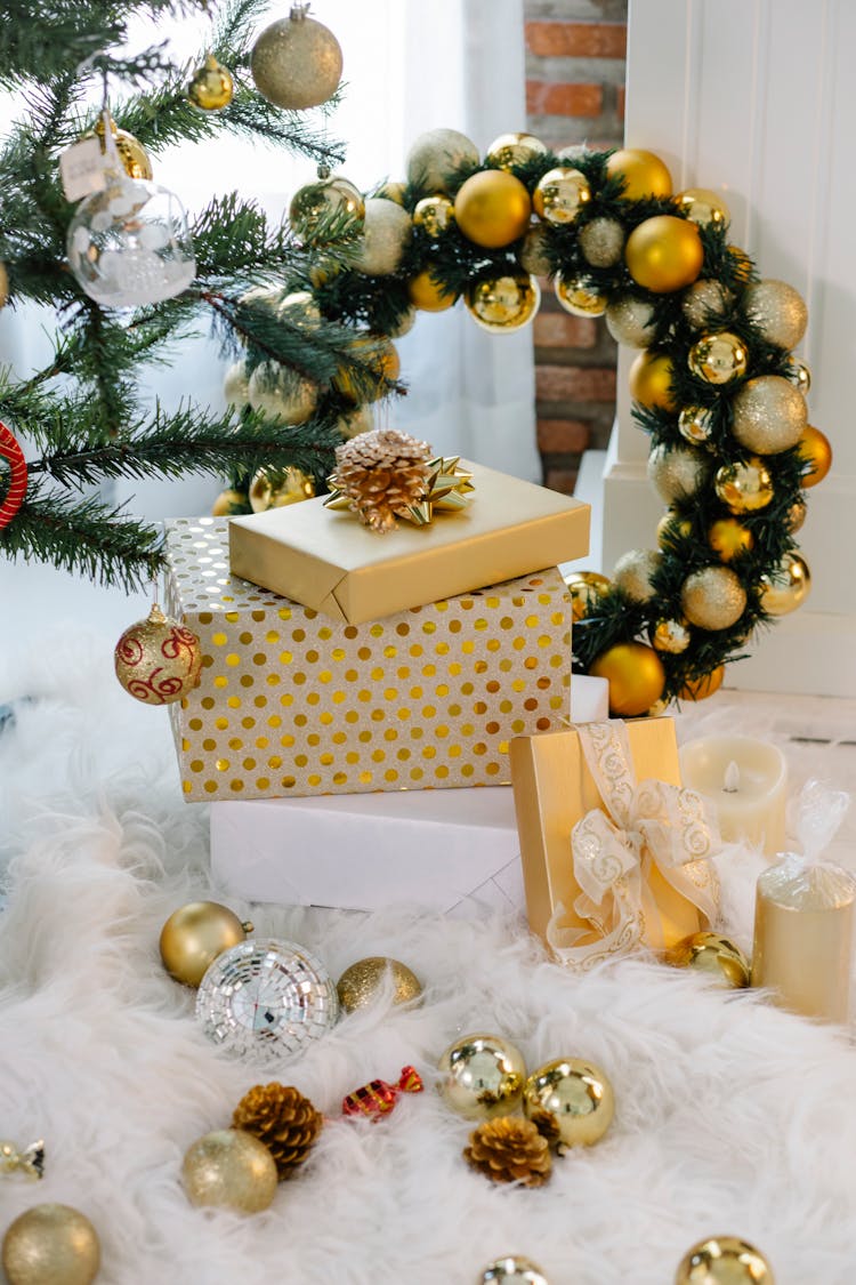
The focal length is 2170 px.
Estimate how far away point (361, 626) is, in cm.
139.9
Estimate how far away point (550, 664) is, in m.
1.441
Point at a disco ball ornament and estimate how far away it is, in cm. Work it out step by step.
Position in the image: (266, 998)
Endpoints: (196, 1004), (336, 994)
Apparent size = √((336 - 196)² + (1004 - 994)²) = 140 px
Physical size ≈ 8.2 cm
Depth = focal length · physical size / apparent size = 2170 · 8.2 / 140 = 127.1 cm
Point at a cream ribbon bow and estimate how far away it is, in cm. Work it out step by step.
Position in the image: (631, 854)
Endpoints: (611, 955), (624, 723)
Apparent size = √((624 - 611)² + (955 - 723)²) = 232 px
Physical size ≈ 14.5 cm
Depth = focal length · physical size / apparent size = 2170 · 14.5 / 232 = 135.6 cm
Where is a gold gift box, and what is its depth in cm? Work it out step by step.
Position in the image: (358, 684)
Endpoints: (169, 707), (566, 688)
Apparent size = √((566 - 169)² + (707 - 688)²) = 397 px
Physical size ≈ 26.0 cm
Depth = focal length · physical size / apparent size = 2170 · 26.0 / 397 = 142.1 cm
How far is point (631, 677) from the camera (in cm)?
166.3
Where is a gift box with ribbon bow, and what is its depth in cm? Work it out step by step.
Position in the image: (611, 840)
Endpoints: (583, 723), (637, 945)
Apparent size = √((637 - 583)² + (945 - 723)²) = 228 px
Physical size ≈ 14.2 cm
Depth = focal length · physical size / apparent size = 2170 · 14.2 / 228 = 135.1 cm
